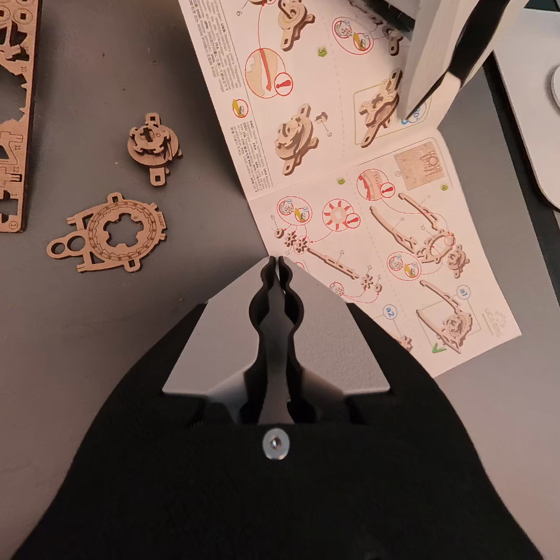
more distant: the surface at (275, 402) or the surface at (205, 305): the surface at (275, 402)
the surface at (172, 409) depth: 6.0 cm
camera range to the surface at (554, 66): 22.4 cm
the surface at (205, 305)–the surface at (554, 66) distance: 38.5 cm
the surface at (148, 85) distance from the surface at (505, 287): 30.2 cm
